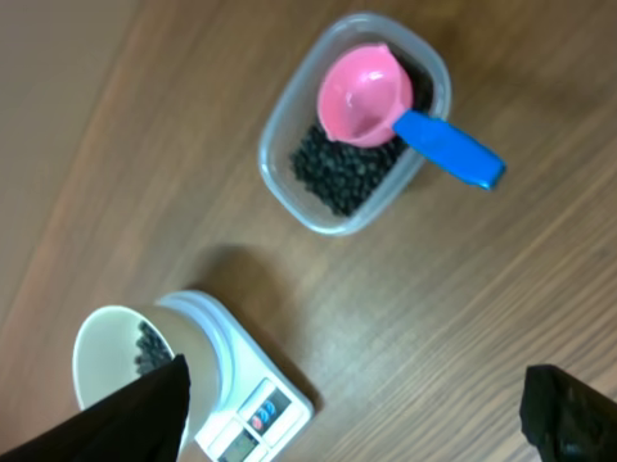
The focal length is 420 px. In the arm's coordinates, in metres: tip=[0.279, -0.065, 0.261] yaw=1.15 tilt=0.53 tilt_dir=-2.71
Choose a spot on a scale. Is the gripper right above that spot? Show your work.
Scale: pixel (261, 412)
Where the gripper would land: (497, 245)
Offset right in the picture ≈ -0.231 m
Offset up in the picture ≈ -0.192 m
Picture right, in the arm's axes = (cos(yaw), sin(yaw)) = (cos(1.15), sin(1.15)) = (0.408, 0.913)
Picture up, in the arm's axes = (-sin(yaw), cos(yaw)) = (-0.913, 0.408)
Move = offset right · picture right + offset up · picture up = -0.231 · (0.408, 0.913) + (-0.192) · (-0.913, 0.408) = (0.081, -0.289) m
Goal = tip + move = (0.279, -0.065) + (0.081, -0.289) = (0.360, -0.354) m
Length of the move = √(0.081² + (-0.289)²) = 0.300 m
Lined up (within 0.02 m)? 0.300 ≥ 0.02, so no
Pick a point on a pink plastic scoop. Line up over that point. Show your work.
Pink plastic scoop: pixel (364, 95)
Where the gripper would land: (497, 245)
Offset right in the picture ≈ -0.099 m
Offset up in the picture ≈ 0.119 m
Picture right, in the arm's axes = (cos(yaw), sin(yaw)) = (cos(1.15), sin(1.15)) = (0.408, 0.913)
Picture up, in the arm's axes = (-sin(yaw), cos(yaw)) = (-0.913, 0.408)
Move = offset right · picture right + offset up · picture up = -0.099 · (0.408, 0.913) + 0.119 · (-0.913, 0.408) = (-0.149, -0.042) m
Goal = tip + move = (0.279, -0.065) + (-0.149, -0.042) = (0.130, -0.107) m
Length of the move = √((-0.149)² + (-0.042)²) = 0.155 m
Lined up before the move (within 0.02 m)? 0.155 ≥ 0.02, so no
